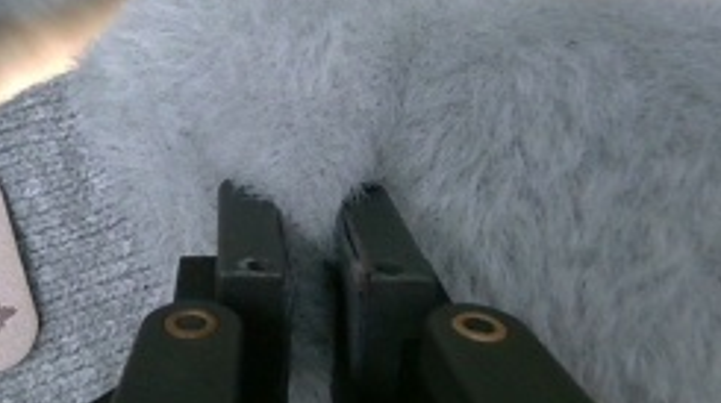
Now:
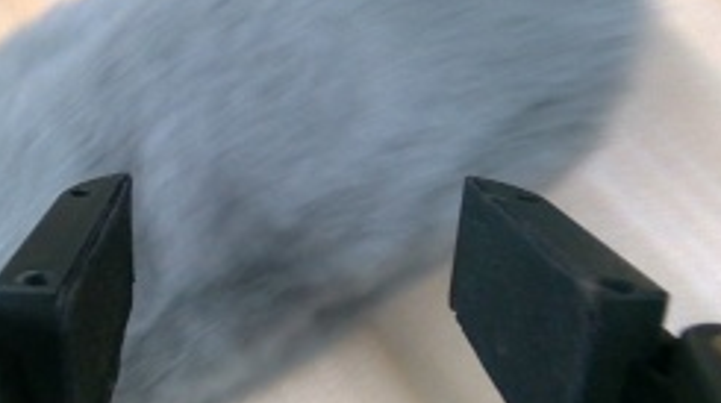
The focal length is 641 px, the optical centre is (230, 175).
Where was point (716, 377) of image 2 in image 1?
on the gripper
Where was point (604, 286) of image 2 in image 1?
on the gripper
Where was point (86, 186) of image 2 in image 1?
on the gripper
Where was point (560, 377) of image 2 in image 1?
on the gripper
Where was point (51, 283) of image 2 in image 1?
on the gripper
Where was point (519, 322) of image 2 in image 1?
on the gripper
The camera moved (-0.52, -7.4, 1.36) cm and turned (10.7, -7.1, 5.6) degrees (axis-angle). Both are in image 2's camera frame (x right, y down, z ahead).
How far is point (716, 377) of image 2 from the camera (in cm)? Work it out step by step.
Match in image 1: it moves with the camera, so can't triangulate
Depth by eye ~ 5.9 cm
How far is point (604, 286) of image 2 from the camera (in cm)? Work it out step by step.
Match in image 1: it moves with the camera, so can't triangulate
Depth by eye ~ 6.8 cm
